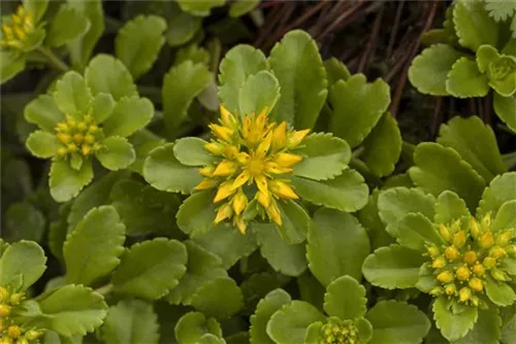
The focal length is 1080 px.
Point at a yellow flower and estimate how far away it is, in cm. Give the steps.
Location: (251, 165)
Endpoints: (238, 229), (263, 109)
Size in pixels = sqrt((263 - 238)**2 + (229 - 109)**2) = 123 px
Real size ~ 3.3 cm
Distance from the camera = focal length * real size / size in pixels = 1080 * 3.3 / 123 = 29.0 cm
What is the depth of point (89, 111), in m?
0.326
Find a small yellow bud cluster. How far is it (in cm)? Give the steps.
Location: (77, 136)
Endpoints: (58, 137), (100, 134)
Size in pixels = sqrt((100 - 58)**2 + (137 - 134)**2) = 42 px
Real size ~ 1.3 cm
Distance from the camera = focal length * real size / size in pixels = 1080 * 1.3 / 42 = 33.4 cm
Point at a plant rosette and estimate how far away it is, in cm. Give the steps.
Location: (251, 174)
Endpoints: (143, 174), (358, 174)
Size in pixels = 358 - 143 = 215 px
Real size ~ 5.8 cm
Distance from the camera = focal length * real size / size in pixels = 1080 * 5.8 / 215 = 29.1 cm
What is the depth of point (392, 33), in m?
0.355
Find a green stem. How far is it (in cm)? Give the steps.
Location: (54, 59)
Endpoints: (38, 47), (68, 70)
Size in pixels = sqrt((68 - 38)**2 + (70 - 47)**2) = 38 px
Real size ~ 1.2 cm
Distance from the camera = focal length * real size / size in pixels = 1080 * 1.2 / 38 = 34.1 cm
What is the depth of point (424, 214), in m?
0.304
